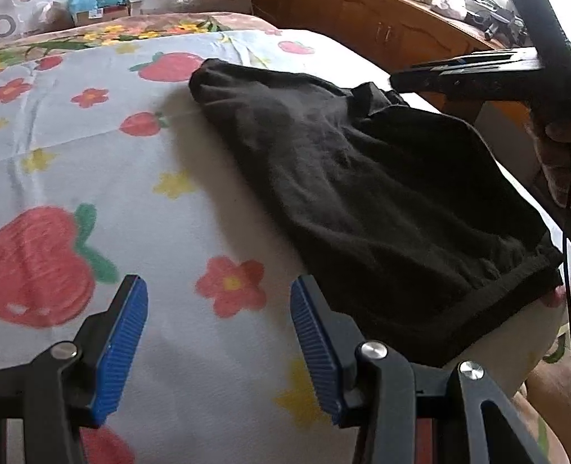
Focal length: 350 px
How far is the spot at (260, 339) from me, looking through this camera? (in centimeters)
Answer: Depth: 15.1 cm.
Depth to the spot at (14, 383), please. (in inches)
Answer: The camera is 2.3 in from the spot at (14, 383).
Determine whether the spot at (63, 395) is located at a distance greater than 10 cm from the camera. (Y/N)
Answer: N
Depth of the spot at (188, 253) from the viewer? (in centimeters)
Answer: About 17.2 cm from the camera.
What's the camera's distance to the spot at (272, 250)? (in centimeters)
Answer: Approximately 18.4 cm.
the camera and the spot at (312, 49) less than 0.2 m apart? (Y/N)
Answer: N
